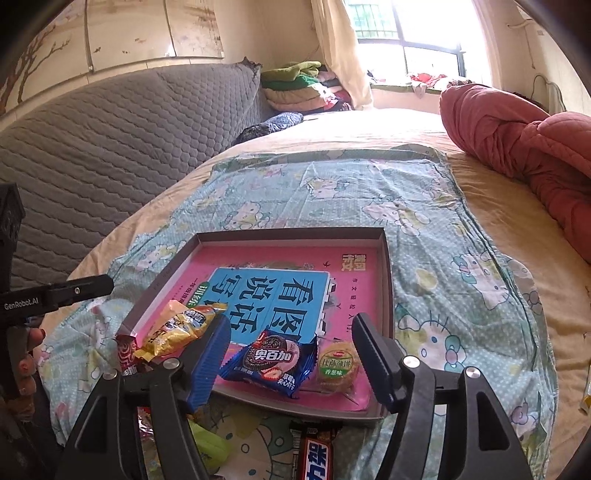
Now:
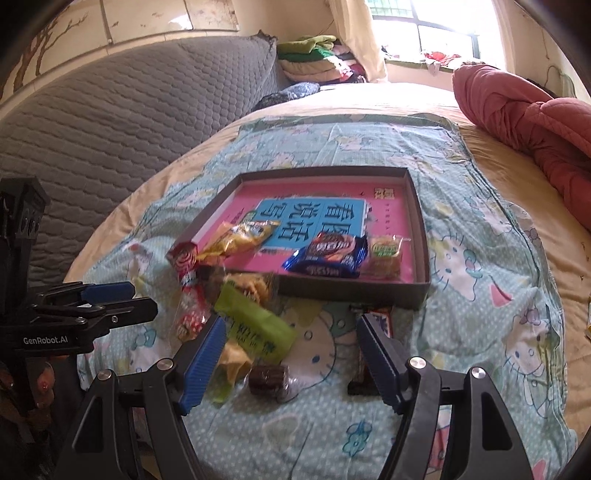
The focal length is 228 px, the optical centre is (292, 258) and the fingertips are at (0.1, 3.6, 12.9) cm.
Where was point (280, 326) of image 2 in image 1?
[214, 441]
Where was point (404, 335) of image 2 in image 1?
[348, 462]
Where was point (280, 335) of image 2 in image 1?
[214, 448]
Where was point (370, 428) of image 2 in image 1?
out of view
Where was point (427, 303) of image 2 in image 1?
[383, 426]
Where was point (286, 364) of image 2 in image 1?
[222, 474]
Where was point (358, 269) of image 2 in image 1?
[299, 389]
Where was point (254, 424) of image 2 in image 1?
out of view
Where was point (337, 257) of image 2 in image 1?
[275, 374]
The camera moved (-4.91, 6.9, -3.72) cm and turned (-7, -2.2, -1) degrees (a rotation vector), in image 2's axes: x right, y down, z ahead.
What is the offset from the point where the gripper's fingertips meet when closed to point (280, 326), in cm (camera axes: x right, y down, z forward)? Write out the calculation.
In image 1: (214, 441)
Lens distortion: too large to triangulate
Depth ≈ 18.3 cm
Right of the camera ≈ -1.0 cm
Down from the camera ≈ 5.7 cm
Offset = (right, down, depth) - fingertips = (-1.0, 5.7, 18.3) - (0.1, 3.6, 12.9) = (-1.1, 2.1, 5.4) cm
Between the fingers? no
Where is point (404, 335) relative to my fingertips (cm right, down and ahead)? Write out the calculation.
In image 1: (348, 462)
Lens distortion: too large to triangulate
Depth ≈ 16.2 cm
Right of the camera ≈ 9.1 cm
Down from the camera ≈ 6.2 cm
Offset = (right, down, depth) - fingertips = (9.1, 6.2, 16.2) - (0.1, 3.6, 12.9) = (9.0, 2.6, 3.3) cm
Between the fingers? no
